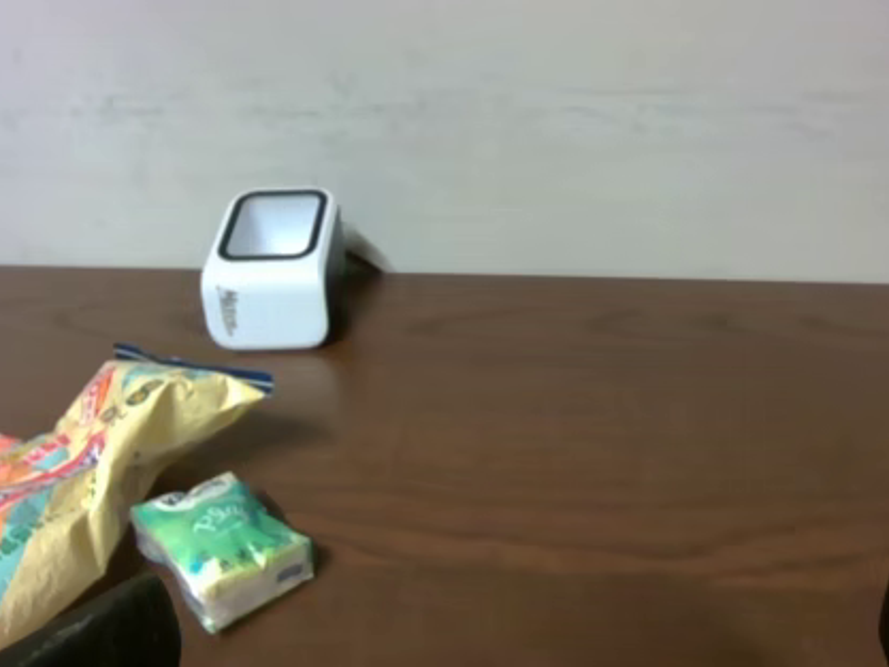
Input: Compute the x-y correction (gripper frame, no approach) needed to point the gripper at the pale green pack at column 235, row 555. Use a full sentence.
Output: The gripper should go 119 millimeters to the left and 116 millimeters down.
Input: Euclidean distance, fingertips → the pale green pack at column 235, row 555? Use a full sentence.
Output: Measured at the fingertips, my distance to the pale green pack at column 235, row 555 is 231 millimeters.
